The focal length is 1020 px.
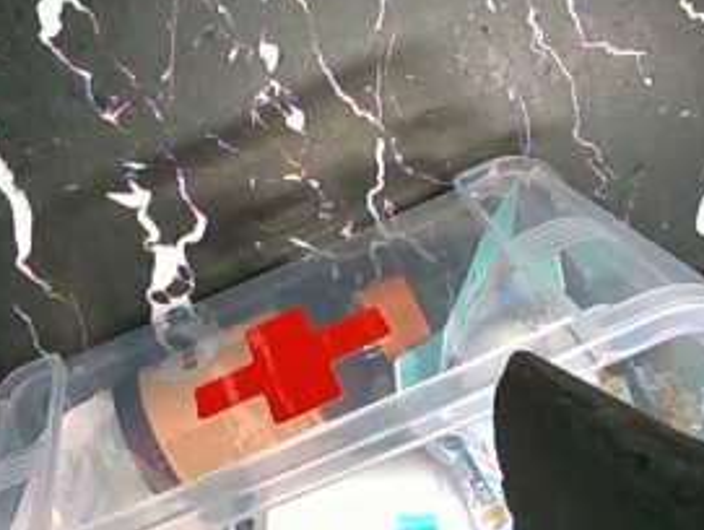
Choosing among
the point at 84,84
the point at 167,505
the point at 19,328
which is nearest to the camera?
the point at 167,505

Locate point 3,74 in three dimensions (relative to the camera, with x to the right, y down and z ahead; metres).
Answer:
(-0.105, -0.058, 0.296)

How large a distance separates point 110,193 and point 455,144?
0.11 m

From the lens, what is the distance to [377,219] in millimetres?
340

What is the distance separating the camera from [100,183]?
0.32 metres

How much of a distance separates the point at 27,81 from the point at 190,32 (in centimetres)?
5.2

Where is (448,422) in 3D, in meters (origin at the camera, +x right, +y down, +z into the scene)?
(0.020, 0.034, 0.228)

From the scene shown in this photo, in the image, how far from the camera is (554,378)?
131 millimetres

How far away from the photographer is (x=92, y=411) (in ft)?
0.98

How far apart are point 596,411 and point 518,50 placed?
8.93 inches

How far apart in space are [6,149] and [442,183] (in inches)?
5.54

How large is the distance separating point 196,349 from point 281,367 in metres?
0.04

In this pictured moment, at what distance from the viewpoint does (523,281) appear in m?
0.27

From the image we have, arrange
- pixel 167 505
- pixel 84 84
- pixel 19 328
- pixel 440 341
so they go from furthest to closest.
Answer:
1. pixel 19 328
2. pixel 84 84
3. pixel 440 341
4. pixel 167 505

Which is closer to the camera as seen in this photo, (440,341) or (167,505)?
(167,505)

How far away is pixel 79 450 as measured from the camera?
10.93 inches

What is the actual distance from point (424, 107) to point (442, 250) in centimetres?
4.9

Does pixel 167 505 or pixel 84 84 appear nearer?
pixel 167 505

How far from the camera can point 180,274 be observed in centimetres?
33.4

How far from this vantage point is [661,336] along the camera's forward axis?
0.757 ft

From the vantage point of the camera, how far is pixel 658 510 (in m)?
0.10

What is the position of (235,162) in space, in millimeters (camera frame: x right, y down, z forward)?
(-38, -33, 322)

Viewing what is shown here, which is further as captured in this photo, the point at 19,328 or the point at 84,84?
the point at 19,328
